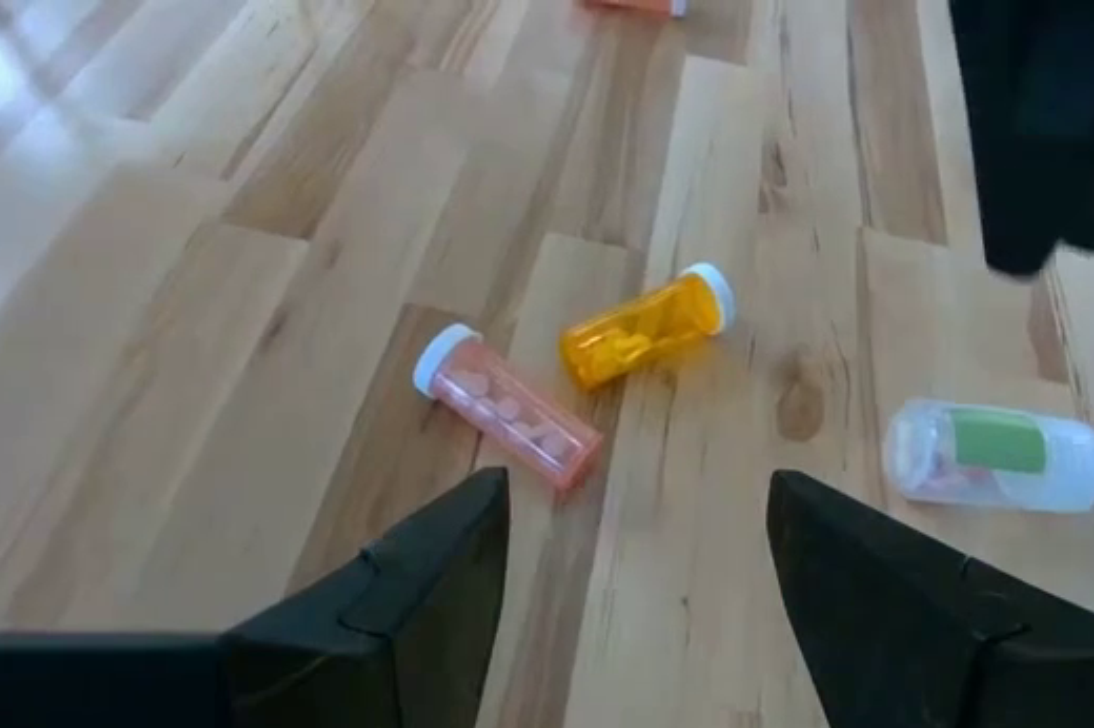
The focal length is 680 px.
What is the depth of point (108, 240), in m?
0.26
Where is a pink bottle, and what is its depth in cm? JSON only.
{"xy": [508, 411], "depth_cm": 22.8}
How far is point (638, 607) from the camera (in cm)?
21.3
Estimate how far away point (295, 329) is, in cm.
25.0
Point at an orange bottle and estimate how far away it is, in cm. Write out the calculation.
Position in the image: (644, 329)
Edge pixels: (568, 374), (731, 290)
Apparent size = √((731 − 568)² + (374 − 290)²) = 183 px
Actual size ≈ 6.6 cm
Distance = focal length × actual size / apparent size = 680 × 6.6 / 183 = 24.5 cm
